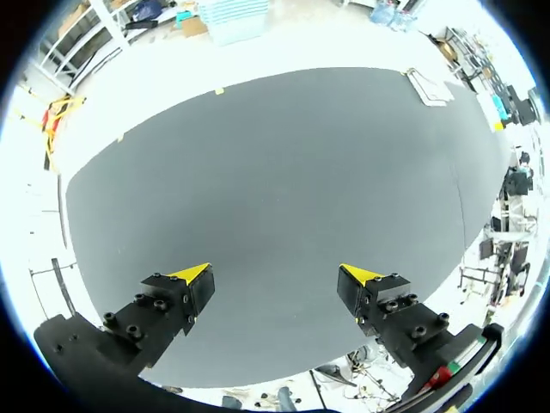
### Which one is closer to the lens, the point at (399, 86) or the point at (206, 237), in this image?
Should be the point at (206, 237).

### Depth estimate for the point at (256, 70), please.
33.6 cm or so.

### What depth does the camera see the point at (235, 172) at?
Around 32.0 cm.

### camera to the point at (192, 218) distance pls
I'd estimate 30.9 cm.

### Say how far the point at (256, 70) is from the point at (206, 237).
Just about 37.9 cm.

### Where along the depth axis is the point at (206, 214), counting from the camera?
It's 31.1 cm away.

